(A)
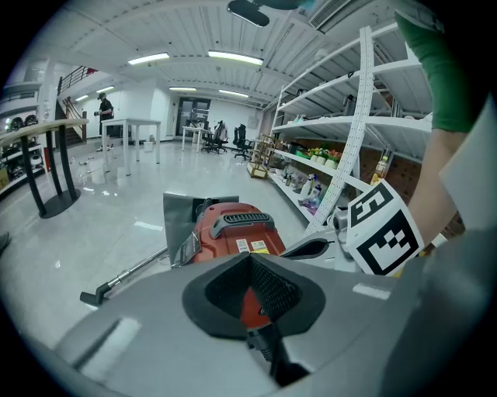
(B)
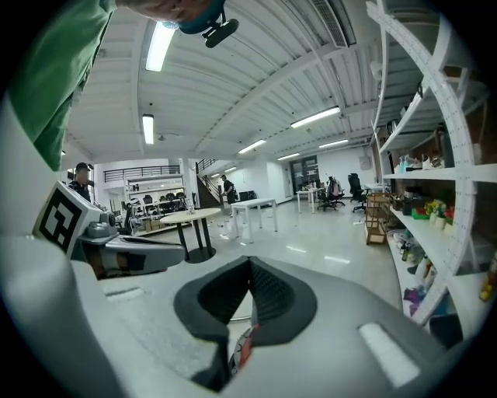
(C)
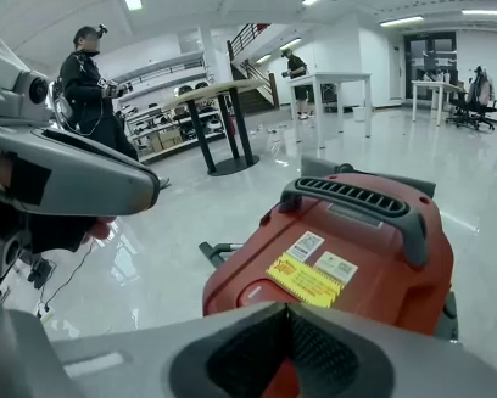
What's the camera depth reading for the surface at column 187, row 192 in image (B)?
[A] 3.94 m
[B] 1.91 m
A
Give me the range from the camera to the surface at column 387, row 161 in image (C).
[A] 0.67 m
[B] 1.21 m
B
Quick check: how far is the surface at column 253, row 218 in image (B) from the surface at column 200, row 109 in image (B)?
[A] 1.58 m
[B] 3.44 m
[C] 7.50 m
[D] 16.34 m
B
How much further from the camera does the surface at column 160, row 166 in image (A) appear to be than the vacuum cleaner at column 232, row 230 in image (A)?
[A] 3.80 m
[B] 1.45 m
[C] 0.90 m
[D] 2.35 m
B
